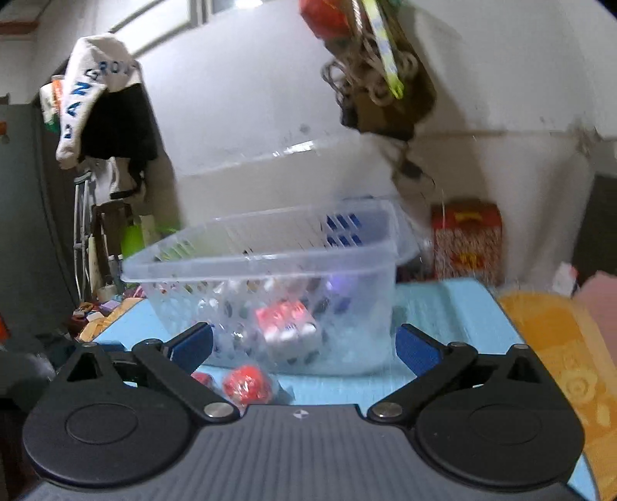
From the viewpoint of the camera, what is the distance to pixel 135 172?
1050 millimetres

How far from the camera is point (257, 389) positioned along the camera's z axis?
0.20 m

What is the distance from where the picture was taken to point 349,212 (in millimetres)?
347

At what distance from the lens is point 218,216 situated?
1.14 metres

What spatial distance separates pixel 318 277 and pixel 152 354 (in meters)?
0.14

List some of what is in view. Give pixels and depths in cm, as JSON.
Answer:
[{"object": "red carton", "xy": [467, 239], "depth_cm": 87.3}, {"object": "red ball", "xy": [247, 385], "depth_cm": 20.7}]

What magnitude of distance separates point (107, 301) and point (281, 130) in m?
1.15

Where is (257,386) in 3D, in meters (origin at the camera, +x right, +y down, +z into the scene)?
(-0.038, 0.101, 0.208)

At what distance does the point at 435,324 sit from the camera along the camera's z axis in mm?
288

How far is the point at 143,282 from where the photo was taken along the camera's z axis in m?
0.23

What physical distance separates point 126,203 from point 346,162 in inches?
41.37

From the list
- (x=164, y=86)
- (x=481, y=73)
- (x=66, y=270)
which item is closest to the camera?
(x=481, y=73)

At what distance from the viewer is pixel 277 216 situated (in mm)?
373

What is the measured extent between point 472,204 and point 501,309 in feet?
2.38

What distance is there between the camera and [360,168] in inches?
37.05

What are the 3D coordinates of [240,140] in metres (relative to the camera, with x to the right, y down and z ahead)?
(-0.248, -0.451, 1.016)

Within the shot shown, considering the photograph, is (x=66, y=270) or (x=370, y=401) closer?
(x=370, y=401)

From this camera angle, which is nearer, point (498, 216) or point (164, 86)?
point (498, 216)
